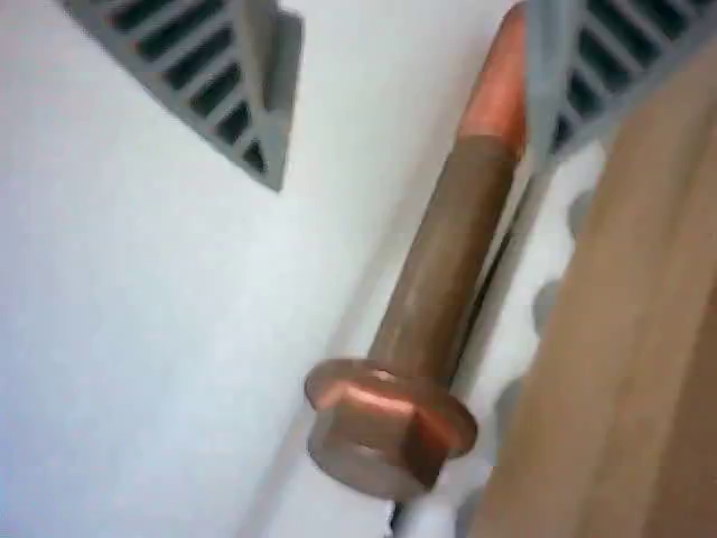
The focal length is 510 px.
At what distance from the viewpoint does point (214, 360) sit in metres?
0.17

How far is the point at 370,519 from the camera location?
17.4 centimetres
